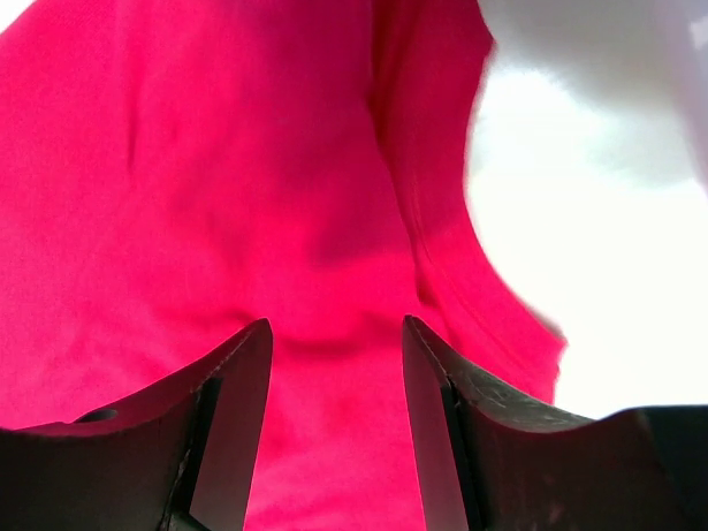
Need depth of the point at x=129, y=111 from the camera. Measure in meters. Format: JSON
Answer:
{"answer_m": 0.148}
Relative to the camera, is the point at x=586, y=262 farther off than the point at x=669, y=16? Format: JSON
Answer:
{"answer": true}
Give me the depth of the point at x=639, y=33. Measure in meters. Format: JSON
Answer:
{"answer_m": 0.130}
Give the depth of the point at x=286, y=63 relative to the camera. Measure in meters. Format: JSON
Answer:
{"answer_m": 0.137}
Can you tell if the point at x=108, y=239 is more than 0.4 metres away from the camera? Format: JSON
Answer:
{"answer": false}
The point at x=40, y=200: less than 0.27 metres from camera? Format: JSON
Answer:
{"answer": true}
